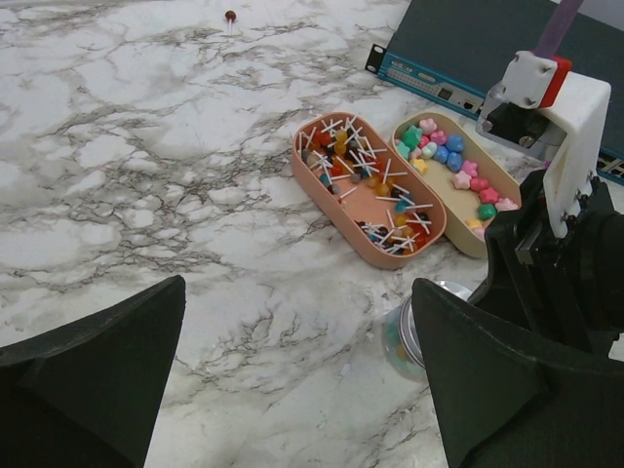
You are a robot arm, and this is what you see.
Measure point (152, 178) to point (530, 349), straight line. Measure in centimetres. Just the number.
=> 41.6
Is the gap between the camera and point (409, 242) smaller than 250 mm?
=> no
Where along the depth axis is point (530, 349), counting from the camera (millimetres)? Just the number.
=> 79
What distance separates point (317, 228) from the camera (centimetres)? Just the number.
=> 42.6
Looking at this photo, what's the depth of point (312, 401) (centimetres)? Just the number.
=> 34.9
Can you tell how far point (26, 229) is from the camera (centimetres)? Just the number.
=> 37.2
